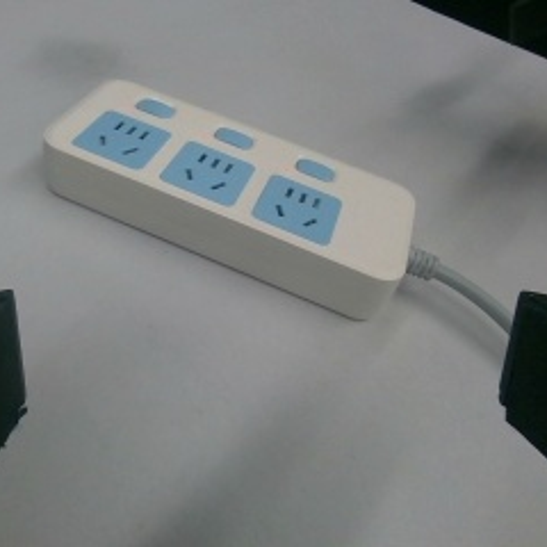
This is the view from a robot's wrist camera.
Operator: So how long's the power strip?
Robot: 16.3 centimeters
Operator: Range to the power strip?
Robot: 21.1 centimeters
